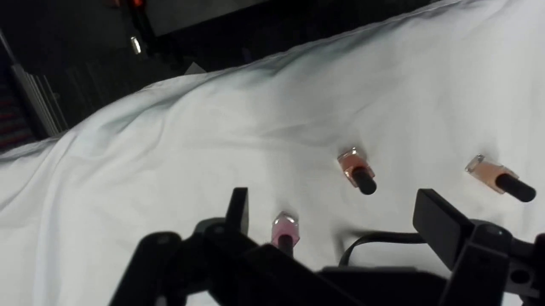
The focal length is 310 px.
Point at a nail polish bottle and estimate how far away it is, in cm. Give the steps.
Position in the image: (491, 172)
Opposite edges: (494, 190), (508, 169)
Apparent span = √((508 − 494)² + (190 − 169)²) = 25 px
Actual span ≈ 2.7 cm
Distance from the camera = focal length × actual span / apparent span = 310 × 2.7 / 25 = 33.5 cm
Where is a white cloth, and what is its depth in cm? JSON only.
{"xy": [419, 87], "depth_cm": 35.5}
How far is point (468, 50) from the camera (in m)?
0.340
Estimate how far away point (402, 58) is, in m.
0.345
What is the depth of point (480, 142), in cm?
37.2
